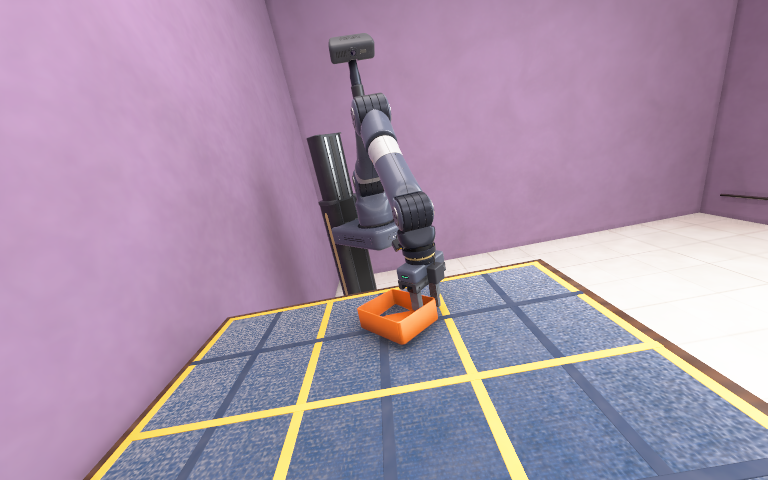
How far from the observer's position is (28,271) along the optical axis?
43.5cm

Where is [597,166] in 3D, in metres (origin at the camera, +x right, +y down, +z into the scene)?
(1.950, -0.671, 2.461)

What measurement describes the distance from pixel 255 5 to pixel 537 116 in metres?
2.28

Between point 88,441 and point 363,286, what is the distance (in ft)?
3.14

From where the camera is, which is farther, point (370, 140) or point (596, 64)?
point (596, 64)

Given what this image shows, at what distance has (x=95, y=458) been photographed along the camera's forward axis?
0.47 m

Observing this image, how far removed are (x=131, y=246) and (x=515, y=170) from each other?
262.7 cm

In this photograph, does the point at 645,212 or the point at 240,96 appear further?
the point at 645,212

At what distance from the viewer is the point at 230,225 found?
1018 mm

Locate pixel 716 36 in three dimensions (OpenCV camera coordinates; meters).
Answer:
(2.685, -1.643, 2.175)

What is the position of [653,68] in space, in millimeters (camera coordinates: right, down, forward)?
(2231, -1420, 2230)

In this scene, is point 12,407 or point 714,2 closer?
point 12,407

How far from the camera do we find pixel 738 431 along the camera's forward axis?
0.31 metres

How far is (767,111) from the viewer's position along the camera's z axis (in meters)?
2.06

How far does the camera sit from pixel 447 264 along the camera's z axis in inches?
102.24

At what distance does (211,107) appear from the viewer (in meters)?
1.04

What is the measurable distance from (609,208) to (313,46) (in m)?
3.01

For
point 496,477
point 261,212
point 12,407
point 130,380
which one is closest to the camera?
point 496,477

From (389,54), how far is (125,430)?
250.4cm

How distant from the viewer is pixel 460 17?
2074 mm

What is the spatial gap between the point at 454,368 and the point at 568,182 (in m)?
2.69

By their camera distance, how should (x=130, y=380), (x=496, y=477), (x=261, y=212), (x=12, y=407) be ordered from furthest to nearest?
(x=261, y=212) > (x=130, y=380) > (x=12, y=407) > (x=496, y=477)

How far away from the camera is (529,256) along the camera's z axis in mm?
2436
